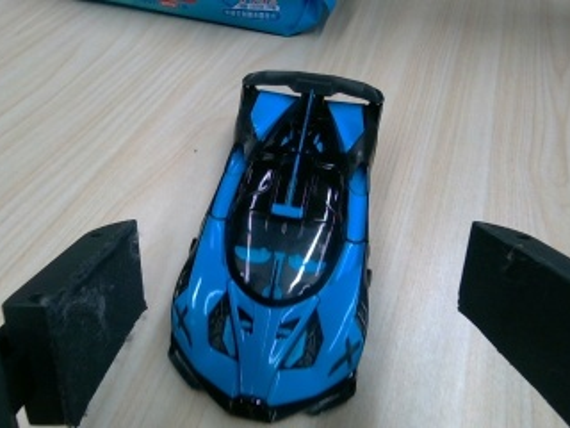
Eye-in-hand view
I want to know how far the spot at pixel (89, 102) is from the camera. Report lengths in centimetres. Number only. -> 22
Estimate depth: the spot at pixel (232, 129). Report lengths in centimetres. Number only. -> 22
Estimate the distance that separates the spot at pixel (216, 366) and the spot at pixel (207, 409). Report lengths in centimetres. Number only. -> 2
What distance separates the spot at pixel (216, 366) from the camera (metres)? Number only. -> 0.13
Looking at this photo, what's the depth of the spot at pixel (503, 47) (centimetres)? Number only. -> 28
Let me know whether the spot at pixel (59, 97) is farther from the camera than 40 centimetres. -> No
